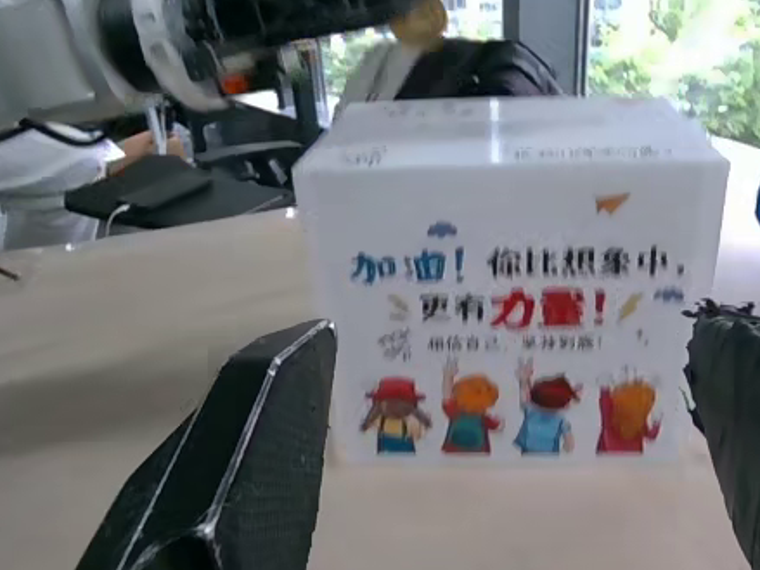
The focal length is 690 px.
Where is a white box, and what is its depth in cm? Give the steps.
Location: (513, 252)
Endpoints: (316, 285), (712, 278)
Size in pixels = sqrt((712 - 316)^2 + (285 - 278)^2) = 396 px
Physical size ≈ 15.5 cm
Distance from the camera = focal length * physical size / size in pixels = 690 * 15.5 / 396 = 27.0 cm
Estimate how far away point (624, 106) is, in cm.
31.2
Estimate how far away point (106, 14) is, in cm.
30.4
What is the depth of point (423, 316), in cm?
27.7
